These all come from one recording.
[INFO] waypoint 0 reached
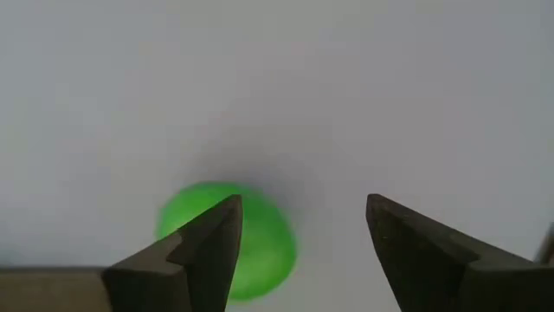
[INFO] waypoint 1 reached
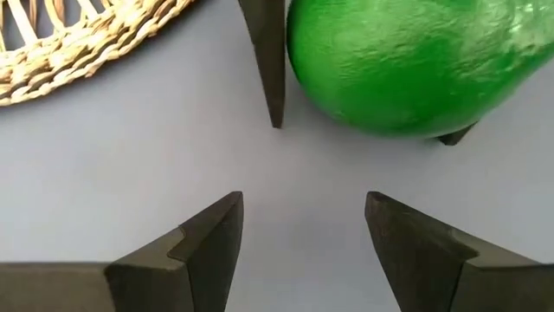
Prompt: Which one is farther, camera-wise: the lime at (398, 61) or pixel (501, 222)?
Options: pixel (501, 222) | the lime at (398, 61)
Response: pixel (501, 222)

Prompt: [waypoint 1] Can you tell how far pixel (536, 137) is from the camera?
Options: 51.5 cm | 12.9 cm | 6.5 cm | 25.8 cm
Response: 12.9 cm

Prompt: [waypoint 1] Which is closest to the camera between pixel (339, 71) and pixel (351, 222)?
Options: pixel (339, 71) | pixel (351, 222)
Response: pixel (339, 71)

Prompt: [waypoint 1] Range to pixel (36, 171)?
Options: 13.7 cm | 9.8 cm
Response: 13.7 cm

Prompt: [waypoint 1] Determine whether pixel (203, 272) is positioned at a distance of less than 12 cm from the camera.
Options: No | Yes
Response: Yes

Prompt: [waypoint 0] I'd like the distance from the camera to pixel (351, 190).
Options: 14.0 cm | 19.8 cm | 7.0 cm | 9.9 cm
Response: 19.8 cm

